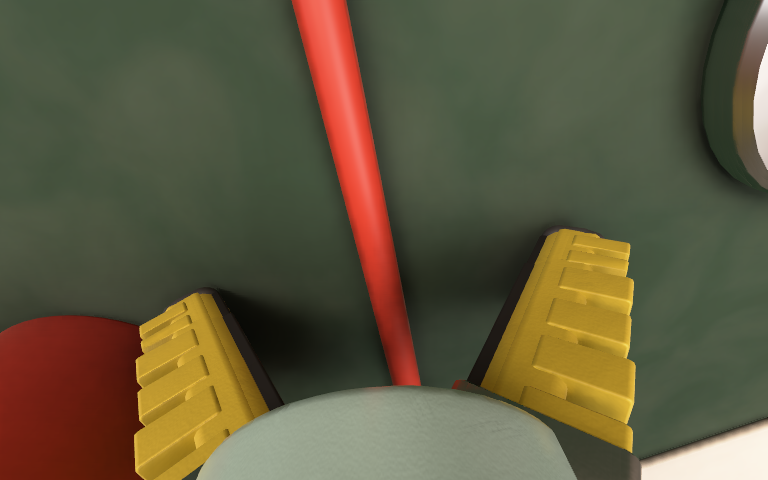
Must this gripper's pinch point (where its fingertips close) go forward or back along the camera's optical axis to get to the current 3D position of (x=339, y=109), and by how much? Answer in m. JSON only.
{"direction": "back", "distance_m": 0.041}

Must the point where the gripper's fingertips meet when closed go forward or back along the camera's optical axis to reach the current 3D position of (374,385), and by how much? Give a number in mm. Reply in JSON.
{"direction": "forward", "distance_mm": 28}

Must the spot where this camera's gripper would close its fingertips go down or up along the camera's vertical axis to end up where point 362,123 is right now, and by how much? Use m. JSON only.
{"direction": "up", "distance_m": 0.049}

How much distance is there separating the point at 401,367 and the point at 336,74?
0.103 metres

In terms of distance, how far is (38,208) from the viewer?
0.098m

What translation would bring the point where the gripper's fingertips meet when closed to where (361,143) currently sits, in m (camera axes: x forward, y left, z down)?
(-0.036, 0.005, -0.044)

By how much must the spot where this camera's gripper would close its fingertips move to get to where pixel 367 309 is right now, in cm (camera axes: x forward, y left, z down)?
(0.5, 0.5, 0.8)

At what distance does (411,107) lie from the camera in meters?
0.087

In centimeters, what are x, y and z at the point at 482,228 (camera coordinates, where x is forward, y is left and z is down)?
(10.6, -3.4, -0.4)

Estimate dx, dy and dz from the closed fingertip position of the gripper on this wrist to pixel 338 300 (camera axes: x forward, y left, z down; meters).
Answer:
(0.002, 0.016, 0.004)

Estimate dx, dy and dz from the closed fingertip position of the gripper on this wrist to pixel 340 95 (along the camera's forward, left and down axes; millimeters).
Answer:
(-43, 9, -53)

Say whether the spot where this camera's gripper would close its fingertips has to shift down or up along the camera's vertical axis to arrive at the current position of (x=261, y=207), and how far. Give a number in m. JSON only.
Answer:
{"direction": "up", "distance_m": 0.030}

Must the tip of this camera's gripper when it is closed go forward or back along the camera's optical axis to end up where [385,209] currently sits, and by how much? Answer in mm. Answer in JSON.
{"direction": "back", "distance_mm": 23}

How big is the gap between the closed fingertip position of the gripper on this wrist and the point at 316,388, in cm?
6.4

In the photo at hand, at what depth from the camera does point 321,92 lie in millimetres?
75

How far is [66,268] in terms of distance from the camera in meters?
0.108

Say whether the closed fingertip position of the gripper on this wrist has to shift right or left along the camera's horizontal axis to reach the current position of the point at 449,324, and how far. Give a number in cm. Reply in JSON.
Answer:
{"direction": "right", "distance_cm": 2.8}

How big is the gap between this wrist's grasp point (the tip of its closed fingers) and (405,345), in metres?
0.022
